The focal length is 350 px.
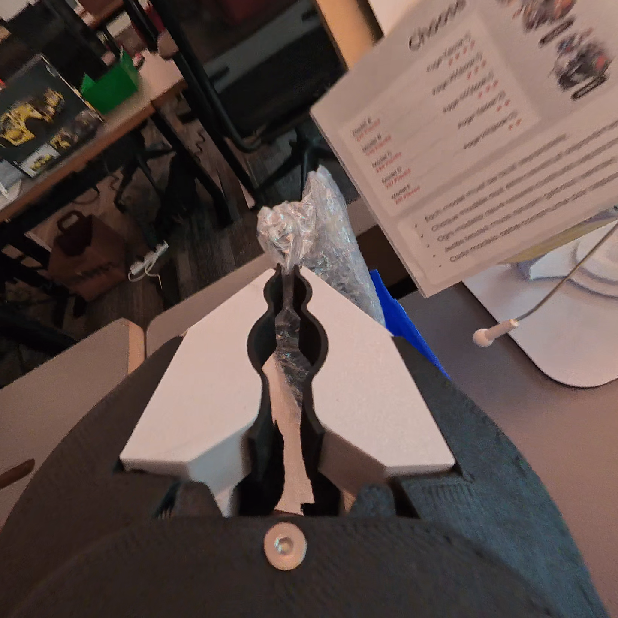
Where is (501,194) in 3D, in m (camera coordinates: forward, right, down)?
(0.173, 0.092, -0.056)

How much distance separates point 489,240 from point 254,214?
5.630 ft

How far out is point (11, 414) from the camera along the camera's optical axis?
1.629ft

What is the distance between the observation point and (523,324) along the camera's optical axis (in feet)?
1.072

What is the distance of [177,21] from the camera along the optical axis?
0.904 m

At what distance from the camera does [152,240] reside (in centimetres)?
195.0

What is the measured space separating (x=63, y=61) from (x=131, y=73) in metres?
0.658

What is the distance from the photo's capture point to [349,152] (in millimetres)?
193

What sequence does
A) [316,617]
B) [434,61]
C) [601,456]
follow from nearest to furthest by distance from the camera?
[316,617]
[434,61]
[601,456]

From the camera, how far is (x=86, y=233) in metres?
1.924

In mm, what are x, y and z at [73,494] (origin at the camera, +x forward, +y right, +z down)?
(57, -41, 32)

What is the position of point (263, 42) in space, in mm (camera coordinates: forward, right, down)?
(1052, -146, -821)

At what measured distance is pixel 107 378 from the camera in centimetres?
45.3

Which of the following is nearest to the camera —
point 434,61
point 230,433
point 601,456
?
point 230,433

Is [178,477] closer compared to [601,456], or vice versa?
[178,477]

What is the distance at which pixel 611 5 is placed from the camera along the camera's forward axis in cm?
14.3

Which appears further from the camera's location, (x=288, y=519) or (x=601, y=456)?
(x=601, y=456)

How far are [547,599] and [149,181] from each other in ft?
9.443

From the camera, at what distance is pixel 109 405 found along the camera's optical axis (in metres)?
0.073

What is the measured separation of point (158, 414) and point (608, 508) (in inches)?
12.43

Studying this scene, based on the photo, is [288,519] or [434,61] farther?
[434,61]

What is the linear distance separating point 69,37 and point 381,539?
2387mm

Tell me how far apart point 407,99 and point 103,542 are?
201 mm
